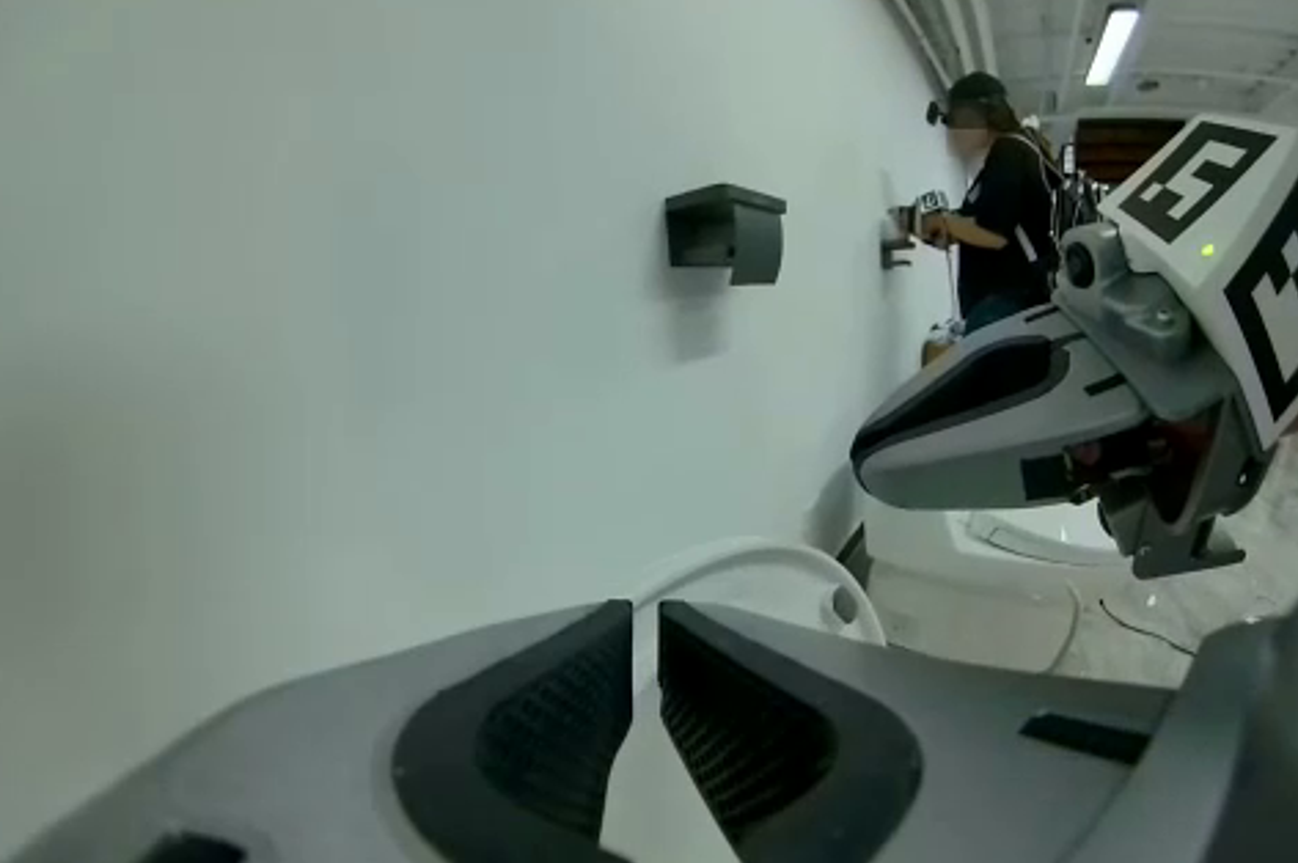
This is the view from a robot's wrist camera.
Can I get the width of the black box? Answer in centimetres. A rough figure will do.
About 11 centimeters
